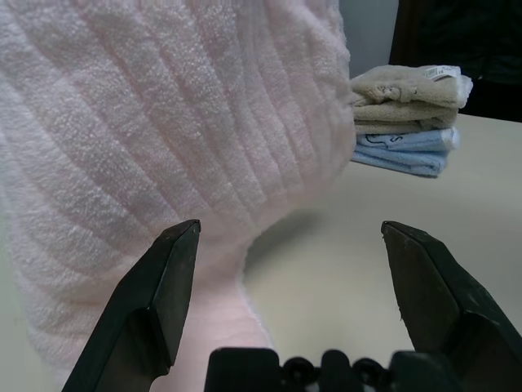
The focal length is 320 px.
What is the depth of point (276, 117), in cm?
19.9
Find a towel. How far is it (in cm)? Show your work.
Location: (418, 154)
Edges: (405, 134), (408, 173)
Apparent size = sqrt((408 - 405)^2 + (173 - 134)^2) = 39 px
True size ≈ 4.7 cm
Depth = focal length * true size / apparent size = 320 * 4.7 / 39 = 38.6 cm
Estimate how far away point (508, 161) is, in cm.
40.3
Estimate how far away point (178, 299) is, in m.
0.089
